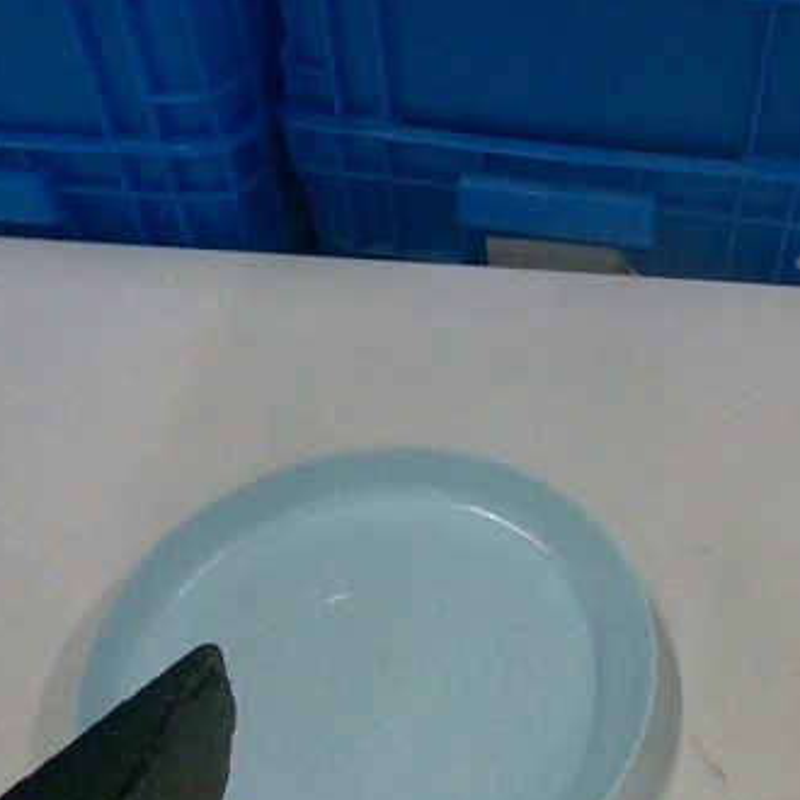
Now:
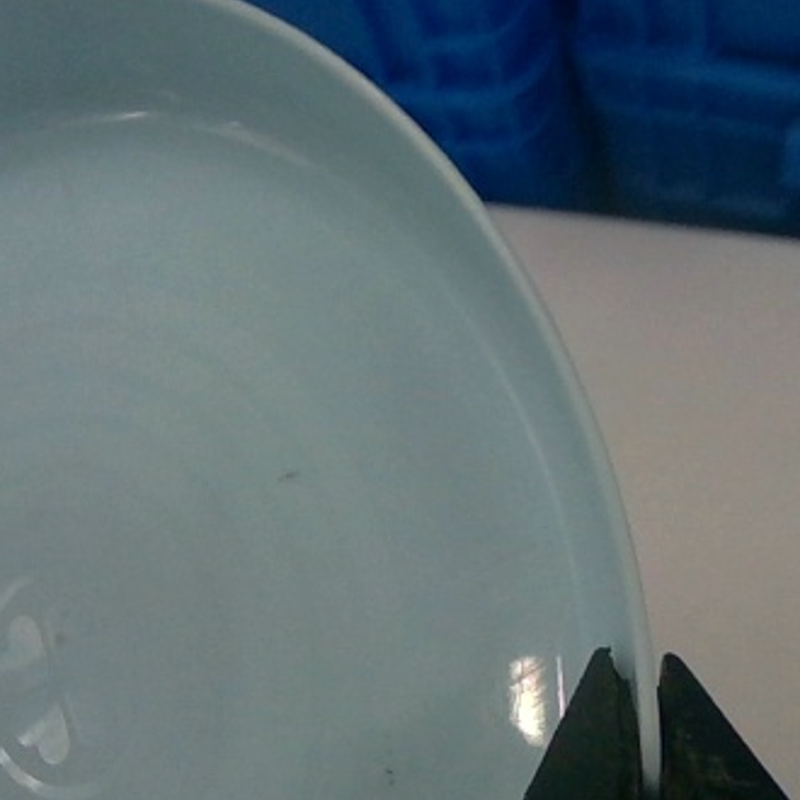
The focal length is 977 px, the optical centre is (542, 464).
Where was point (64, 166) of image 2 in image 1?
out of view
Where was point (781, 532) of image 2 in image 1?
[476, 448]
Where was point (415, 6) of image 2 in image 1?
[144, 62]
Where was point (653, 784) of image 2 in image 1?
on the gripper
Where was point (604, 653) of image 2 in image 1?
on the gripper
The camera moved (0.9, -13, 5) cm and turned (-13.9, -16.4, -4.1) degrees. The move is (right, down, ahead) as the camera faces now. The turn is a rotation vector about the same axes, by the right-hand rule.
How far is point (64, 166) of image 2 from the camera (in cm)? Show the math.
Same point in image 1: out of view, so can't triangulate
Estimated depth: about 13.3 cm
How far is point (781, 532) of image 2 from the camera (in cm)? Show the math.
Same point in image 1: (476, 448)
Lens distortion: small
Corrected for the turn = (476, 448) rotated by (13.9, 16.4, 4.1) degrees = (773, 206)
Parallax in y = 206 - 532 = -326 px
Pixels from centre = 206 - 464 = -258 px
Depth = (focal length * move down - pixels from centre * move ahead) / parallax = (977 * (-13) - (-258) * 5) / (-326) = (-12701 - (-1290)) / (-326) = -11411 / (-326) = 35.0 cm
